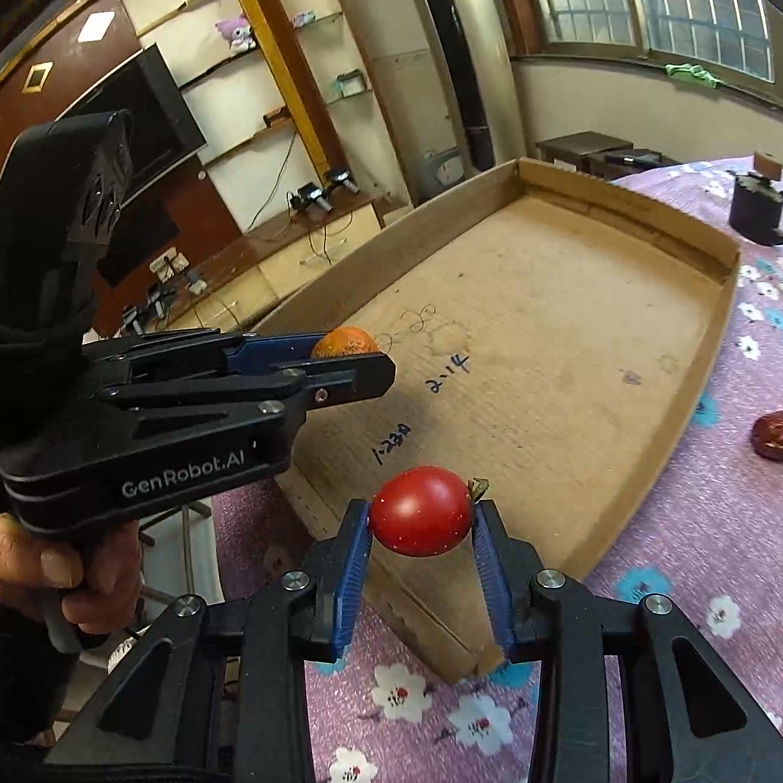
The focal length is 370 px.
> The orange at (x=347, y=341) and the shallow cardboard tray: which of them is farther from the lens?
The shallow cardboard tray.
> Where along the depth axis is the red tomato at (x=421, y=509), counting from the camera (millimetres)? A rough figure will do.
105 mm.
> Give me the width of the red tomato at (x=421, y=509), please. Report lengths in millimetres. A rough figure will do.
31 mm.
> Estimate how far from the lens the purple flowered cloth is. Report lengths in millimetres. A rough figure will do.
112 mm.
